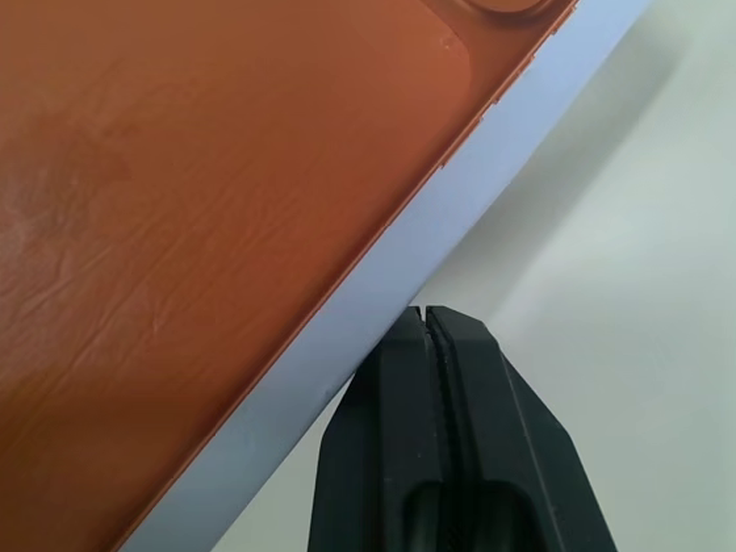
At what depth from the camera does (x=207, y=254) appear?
0.265ft

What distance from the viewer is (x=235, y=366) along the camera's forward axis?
78 millimetres

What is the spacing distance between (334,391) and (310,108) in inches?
1.83

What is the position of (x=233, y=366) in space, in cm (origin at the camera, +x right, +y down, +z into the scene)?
(-2.0, 1.4, 7.8)

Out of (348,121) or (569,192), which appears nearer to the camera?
(348,121)

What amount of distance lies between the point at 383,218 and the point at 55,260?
0.163 ft

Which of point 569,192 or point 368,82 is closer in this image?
point 368,82

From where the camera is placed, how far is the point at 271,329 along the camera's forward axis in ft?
0.26

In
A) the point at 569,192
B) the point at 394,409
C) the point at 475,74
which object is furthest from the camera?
the point at 569,192

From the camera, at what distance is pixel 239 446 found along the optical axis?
72 mm

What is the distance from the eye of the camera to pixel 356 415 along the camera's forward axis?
0.226ft

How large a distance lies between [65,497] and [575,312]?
0.394 ft

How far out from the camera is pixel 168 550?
0.07 m

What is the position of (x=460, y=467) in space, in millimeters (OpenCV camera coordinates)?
(11, 23, 61)

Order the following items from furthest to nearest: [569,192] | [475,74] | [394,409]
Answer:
[569,192] → [475,74] → [394,409]

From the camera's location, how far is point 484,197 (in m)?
0.08

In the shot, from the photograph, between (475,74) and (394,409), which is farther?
(475,74)

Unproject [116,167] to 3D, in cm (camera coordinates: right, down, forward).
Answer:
(-3.9, -1.7, 8.1)

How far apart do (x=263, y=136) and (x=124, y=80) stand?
23 millimetres

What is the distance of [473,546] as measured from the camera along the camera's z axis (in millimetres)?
61

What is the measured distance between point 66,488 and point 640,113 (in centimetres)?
16.3

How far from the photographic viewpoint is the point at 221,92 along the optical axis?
0.279 feet

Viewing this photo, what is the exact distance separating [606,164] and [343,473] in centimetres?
12.3
